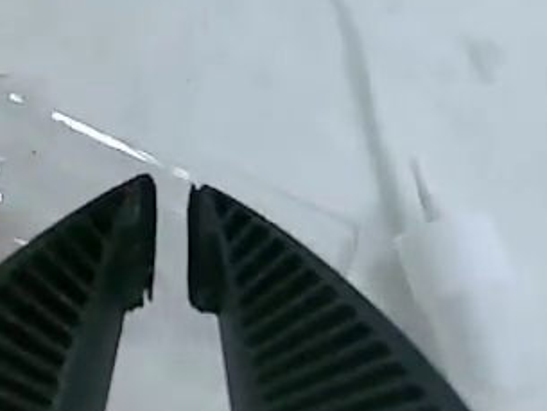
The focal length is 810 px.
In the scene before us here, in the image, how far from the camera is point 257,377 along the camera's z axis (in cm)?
9.8

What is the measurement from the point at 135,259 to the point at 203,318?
75 millimetres

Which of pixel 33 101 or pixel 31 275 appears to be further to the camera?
pixel 33 101

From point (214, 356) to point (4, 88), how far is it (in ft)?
0.290

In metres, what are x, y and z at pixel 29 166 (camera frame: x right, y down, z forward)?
(-0.063, -0.010, 0.205)

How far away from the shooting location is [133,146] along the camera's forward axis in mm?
210

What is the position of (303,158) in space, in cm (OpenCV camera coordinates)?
(0.8, -1.2, 21.4)

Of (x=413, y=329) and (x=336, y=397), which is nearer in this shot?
(x=336, y=397)

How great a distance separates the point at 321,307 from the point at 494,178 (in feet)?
0.401

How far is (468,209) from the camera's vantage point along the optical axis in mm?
215

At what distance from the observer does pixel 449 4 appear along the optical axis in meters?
0.232

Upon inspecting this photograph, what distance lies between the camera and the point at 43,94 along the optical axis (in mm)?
211

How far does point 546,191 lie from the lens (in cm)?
21.9

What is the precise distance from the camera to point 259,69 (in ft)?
0.721

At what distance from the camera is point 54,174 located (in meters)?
0.205

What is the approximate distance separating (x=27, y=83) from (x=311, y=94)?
0.250 feet
